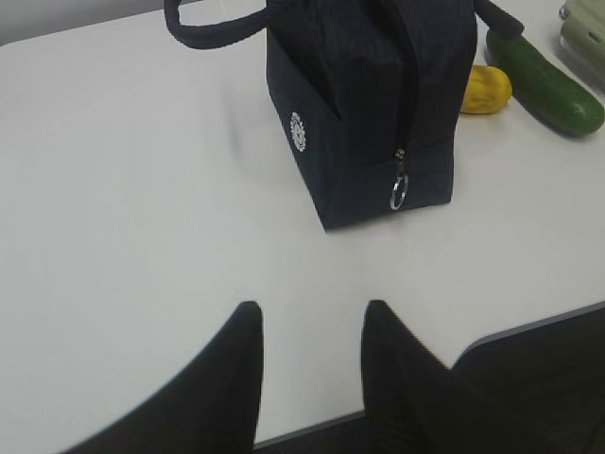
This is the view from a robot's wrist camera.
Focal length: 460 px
the white round logo at [297, 127] along-axis offset from the fingertips (centimetres)	30.3
jaw tips to the cucumber at [555, 98] forward along the gripper's pointing direction (centimetres)	36.1
remaining end effector advance to the bag at [369, 75] (centimetres)	20.6
